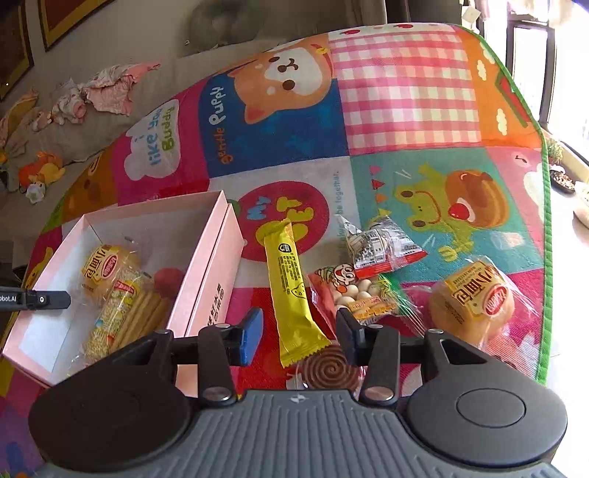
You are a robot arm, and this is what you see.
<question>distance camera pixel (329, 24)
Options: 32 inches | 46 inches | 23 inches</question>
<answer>32 inches</answer>
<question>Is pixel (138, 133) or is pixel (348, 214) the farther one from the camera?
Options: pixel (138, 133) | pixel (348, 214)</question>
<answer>pixel (138, 133)</answer>
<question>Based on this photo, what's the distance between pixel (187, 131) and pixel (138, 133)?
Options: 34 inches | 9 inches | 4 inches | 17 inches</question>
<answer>4 inches</answer>
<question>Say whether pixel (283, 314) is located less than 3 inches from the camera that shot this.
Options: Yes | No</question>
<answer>No</answer>
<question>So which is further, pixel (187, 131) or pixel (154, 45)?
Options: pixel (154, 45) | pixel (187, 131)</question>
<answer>pixel (154, 45)</answer>
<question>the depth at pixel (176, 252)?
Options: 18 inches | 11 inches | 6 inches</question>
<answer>11 inches</answer>
